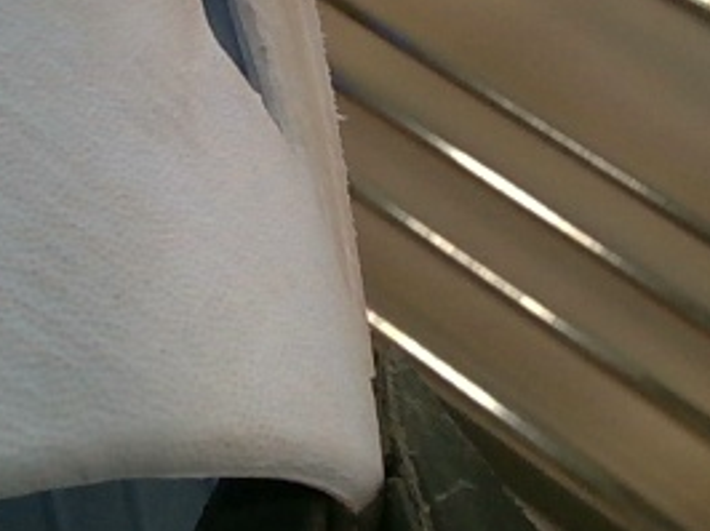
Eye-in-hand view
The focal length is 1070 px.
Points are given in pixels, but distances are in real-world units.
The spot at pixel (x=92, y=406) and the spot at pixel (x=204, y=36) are 3 cm apart.
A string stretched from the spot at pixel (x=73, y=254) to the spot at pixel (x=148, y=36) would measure 2 cm.
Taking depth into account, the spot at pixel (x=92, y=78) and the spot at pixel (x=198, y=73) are 1 cm apart.
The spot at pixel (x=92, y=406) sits 6 cm from the camera.
